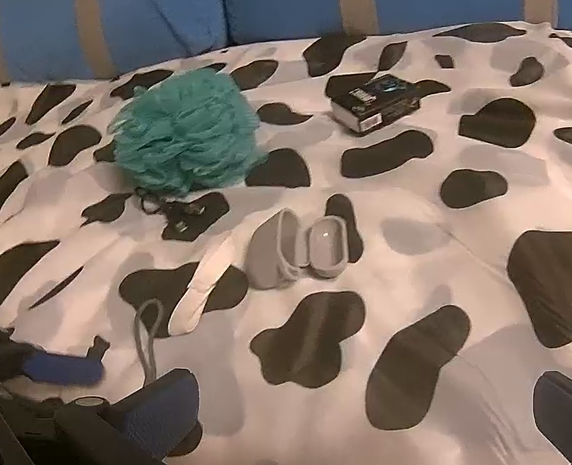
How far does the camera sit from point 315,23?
624 millimetres

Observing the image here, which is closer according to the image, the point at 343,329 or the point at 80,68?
the point at 343,329

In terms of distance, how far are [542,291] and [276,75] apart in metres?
0.423

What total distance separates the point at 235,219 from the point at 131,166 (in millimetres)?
100

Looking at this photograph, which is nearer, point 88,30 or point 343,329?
point 343,329

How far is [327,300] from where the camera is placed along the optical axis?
0.324 metres

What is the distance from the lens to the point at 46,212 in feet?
1.605

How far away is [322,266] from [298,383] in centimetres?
9.0

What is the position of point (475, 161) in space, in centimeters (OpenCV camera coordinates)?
(14.6, -5.6, 37.8)

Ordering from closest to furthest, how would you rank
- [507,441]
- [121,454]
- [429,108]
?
1. [121,454]
2. [507,441]
3. [429,108]

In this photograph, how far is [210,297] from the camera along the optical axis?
0.354 meters

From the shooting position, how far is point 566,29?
51.7 centimetres

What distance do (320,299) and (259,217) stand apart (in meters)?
0.109

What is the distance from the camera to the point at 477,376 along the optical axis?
0.833 feet

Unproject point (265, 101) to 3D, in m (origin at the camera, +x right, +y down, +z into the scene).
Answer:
(-0.025, -0.144, 0.554)

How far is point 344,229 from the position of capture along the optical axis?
1.185ft

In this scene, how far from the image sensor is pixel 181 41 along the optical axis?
67.8 centimetres

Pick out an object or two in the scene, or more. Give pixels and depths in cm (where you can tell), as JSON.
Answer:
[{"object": "small black box", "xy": [376, 101], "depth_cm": 46.1}, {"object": "cord", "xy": [147, 335]}, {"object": "case", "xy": [294, 249], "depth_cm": 36.3}]
